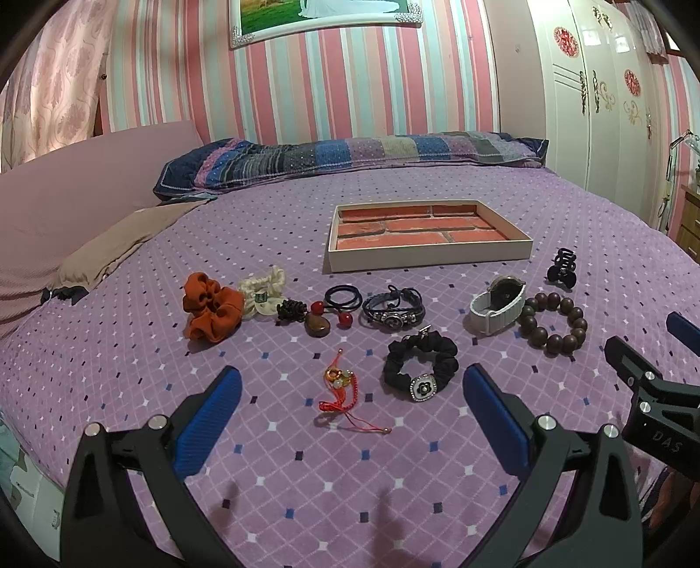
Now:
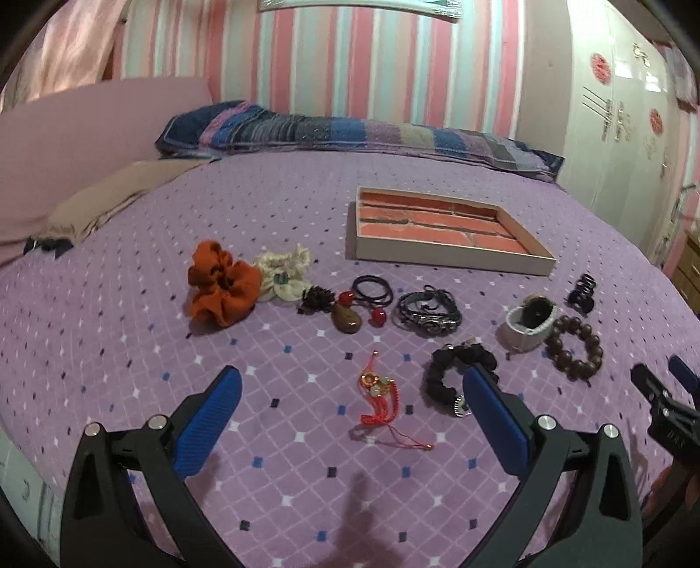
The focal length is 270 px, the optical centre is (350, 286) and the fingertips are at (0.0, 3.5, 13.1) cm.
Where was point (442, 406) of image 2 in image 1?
[400, 392]
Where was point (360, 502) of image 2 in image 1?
[323, 482]
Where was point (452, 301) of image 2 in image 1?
[417, 297]
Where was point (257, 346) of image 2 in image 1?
[240, 355]
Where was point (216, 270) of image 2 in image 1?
[205, 297]
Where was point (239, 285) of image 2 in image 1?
[224, 306]
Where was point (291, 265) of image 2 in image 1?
[271, 286]
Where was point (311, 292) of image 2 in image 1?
[283, 305]
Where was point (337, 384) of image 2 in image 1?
[305, 380]
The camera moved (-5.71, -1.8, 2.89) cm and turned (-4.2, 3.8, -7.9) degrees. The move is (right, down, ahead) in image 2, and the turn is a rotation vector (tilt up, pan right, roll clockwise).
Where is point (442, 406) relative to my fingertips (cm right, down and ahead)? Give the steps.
In image 1: (400, 392)
Lens distortion: too large to triangulate
Depth by eye ≈ 19.3 cm
Right of the camera ≈ 7.4 cm
Down from the camera ≈ 9.7 cm
Offset = (right, down, depth) - fingertips = (7.4, 9.7, 19.3) - (0.0, 3.5, 13.1) = (7.4, 6.2, 6.2) cm
Between the fingers? no
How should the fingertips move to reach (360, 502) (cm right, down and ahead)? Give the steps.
In image 1: (323, 482)
Lens distortion: too large to triangulate
Depth by eye ≈ 13.9 cm
Right of the camera ≈ 0.6 cm
Down from the camera ≈ 14.6 cm
Offset = (right, down, depth) - fingertips = (0.6, 14.6, 13.9) - (0.0, 3.5, 13.1) = (0.6, 11.1, 0.8) cm
Between the fingers? no
